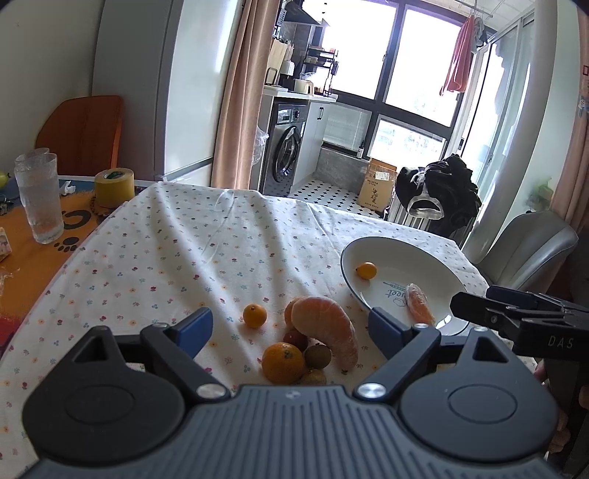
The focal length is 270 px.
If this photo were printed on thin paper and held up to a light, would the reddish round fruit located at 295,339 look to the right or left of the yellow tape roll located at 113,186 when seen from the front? right
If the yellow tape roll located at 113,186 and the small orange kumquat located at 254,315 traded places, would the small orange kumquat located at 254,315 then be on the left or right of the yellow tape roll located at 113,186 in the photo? left
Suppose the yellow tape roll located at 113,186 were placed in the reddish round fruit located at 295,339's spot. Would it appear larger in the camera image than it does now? yes
